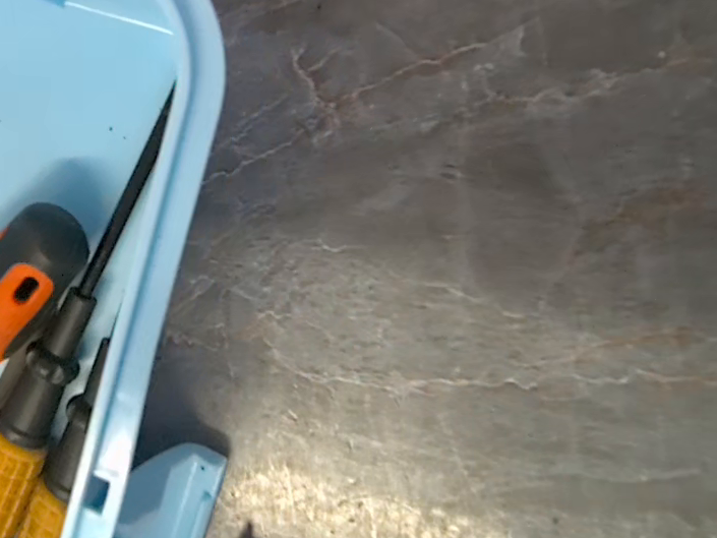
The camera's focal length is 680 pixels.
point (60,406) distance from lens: 0.180 m
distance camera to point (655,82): 0.172 m
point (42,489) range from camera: 0.176 m
